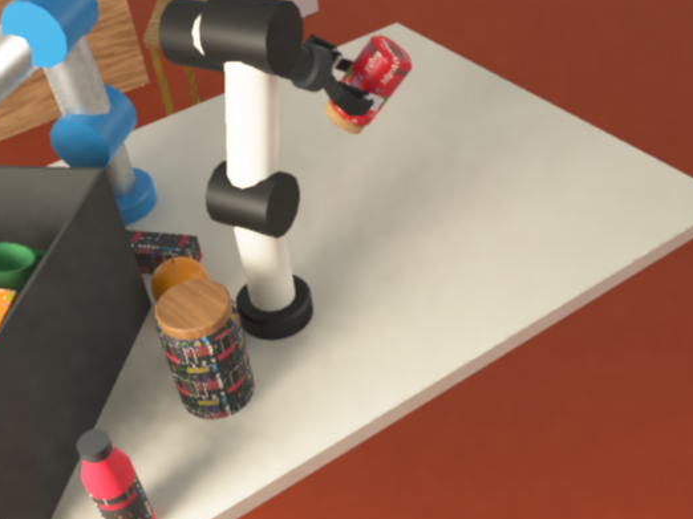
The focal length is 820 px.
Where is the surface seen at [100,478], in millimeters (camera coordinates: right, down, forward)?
(-228, 203, 745)

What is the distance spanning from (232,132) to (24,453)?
1.278 ft

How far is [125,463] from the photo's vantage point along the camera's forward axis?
0.762 m

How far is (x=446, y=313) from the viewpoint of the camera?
1.029 m

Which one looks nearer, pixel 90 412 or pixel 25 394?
pixel 25 394

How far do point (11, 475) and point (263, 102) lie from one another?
0.447 m

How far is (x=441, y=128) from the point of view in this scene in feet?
4.432

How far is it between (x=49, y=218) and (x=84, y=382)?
0.223 metres

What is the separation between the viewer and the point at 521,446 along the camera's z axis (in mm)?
1870

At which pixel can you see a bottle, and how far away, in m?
(116, 489), 0.754 m

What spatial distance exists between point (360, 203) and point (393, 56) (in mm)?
231

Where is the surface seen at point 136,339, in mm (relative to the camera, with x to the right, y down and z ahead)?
(-269, 102, 1040)

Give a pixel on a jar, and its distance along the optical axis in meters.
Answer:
[205, 348], 0.849 meters

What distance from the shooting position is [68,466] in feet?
2.883

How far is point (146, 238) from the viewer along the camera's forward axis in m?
1.135

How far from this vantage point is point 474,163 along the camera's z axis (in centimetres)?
126.8

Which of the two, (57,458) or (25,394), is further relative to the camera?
(57,458)

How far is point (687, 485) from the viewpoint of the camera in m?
1.761
